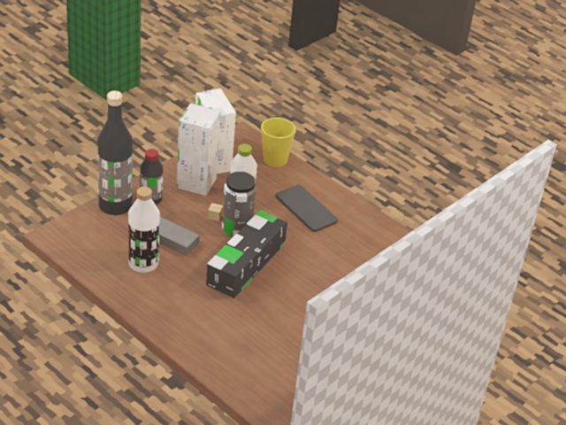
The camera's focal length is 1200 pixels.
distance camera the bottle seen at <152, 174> approximately 269 cm
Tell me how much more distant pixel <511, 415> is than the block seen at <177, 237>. approximately 94 cm
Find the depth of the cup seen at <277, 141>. approximately 283 cm
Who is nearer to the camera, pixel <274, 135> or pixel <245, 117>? pixel <274, 135>
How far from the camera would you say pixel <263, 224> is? approximately 263 cm
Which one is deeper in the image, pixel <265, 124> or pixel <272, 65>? pixel <272, 65>
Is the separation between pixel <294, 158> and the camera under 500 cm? yes
